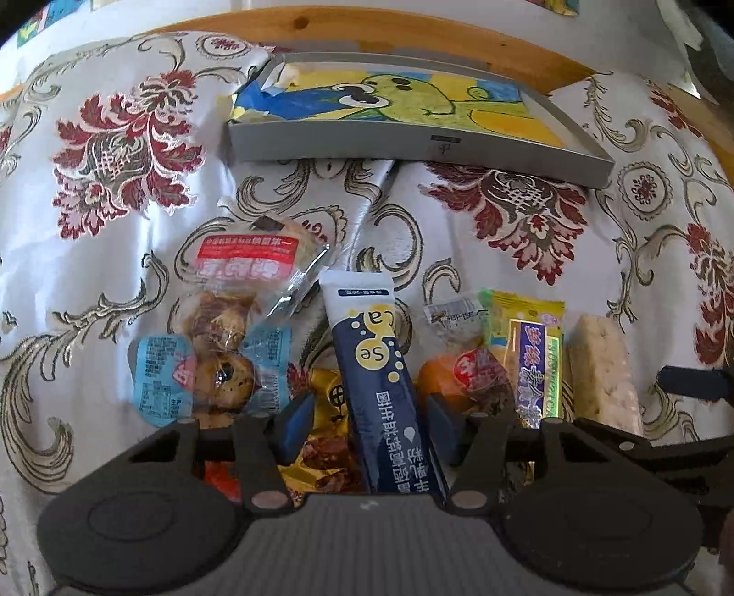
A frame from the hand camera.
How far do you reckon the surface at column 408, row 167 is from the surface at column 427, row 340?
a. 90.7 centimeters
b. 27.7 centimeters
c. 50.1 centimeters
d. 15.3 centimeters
d
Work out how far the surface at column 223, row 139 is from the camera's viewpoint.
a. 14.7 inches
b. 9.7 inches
b
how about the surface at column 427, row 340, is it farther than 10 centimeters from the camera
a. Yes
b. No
a
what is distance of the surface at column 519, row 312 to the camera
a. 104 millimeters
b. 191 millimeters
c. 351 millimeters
b
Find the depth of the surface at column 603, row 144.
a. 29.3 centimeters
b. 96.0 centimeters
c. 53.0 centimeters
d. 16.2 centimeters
a
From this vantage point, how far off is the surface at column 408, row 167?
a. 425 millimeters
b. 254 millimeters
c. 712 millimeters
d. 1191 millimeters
b
